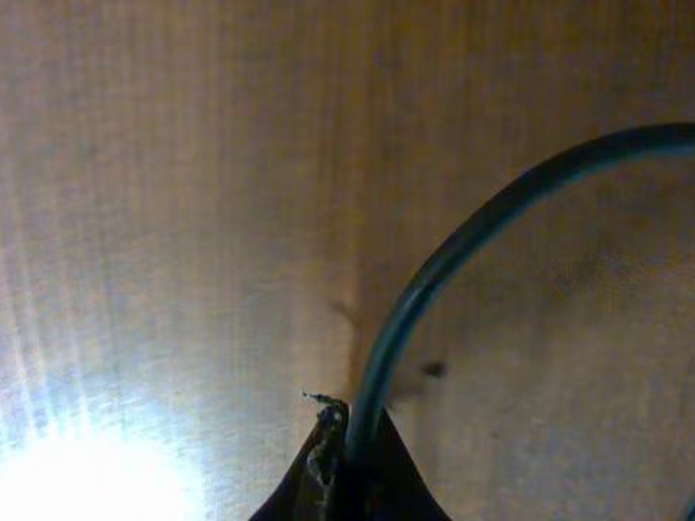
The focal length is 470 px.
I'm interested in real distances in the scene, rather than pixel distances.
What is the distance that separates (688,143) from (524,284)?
44 mm

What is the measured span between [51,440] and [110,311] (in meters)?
0.033

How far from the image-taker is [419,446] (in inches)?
4.39

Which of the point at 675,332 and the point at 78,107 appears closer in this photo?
the point at 78,107

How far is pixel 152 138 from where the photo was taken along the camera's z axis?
0.086 meters

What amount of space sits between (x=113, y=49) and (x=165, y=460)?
8.5cm

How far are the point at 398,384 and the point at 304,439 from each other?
0.082ft

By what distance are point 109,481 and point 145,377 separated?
0.028 m

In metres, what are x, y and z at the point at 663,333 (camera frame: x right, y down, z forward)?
(0.076, 0.018, 0.109)

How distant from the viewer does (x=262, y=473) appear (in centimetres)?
11.0

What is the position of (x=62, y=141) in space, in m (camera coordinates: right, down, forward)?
(-0.051, -0.021, 0.085)

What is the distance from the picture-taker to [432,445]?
0.367 ft

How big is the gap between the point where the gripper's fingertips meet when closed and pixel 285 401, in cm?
1.9

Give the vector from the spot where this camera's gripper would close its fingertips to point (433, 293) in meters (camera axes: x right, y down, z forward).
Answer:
(0.015, -0.027, 0.002)

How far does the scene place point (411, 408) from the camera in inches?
4.26

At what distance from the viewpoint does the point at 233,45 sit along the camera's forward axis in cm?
8.3

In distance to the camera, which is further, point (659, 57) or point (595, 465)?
point (595, 465)

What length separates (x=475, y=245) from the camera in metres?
0.096

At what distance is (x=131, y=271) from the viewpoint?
0.306 feet

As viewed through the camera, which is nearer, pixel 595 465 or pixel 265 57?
pixel 265 57

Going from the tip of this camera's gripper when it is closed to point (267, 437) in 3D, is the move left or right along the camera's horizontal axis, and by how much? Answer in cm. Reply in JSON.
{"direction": "left", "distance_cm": 2.1}

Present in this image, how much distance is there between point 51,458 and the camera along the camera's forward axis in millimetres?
103

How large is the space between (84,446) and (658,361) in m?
0.134

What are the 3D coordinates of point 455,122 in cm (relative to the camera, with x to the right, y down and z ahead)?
(2.1, -2.7, 9.1)

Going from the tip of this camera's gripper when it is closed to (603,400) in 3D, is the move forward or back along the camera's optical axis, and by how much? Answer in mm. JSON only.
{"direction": "forward", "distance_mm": 18}
